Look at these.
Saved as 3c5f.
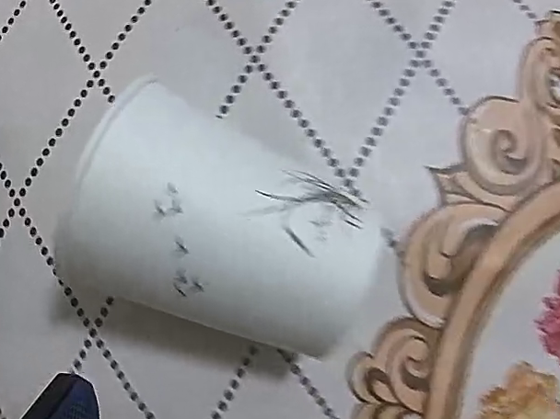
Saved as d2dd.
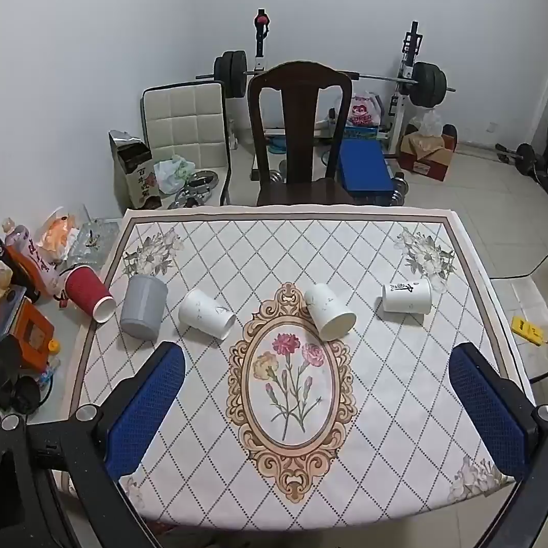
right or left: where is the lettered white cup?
right
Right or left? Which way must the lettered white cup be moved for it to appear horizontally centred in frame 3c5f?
right
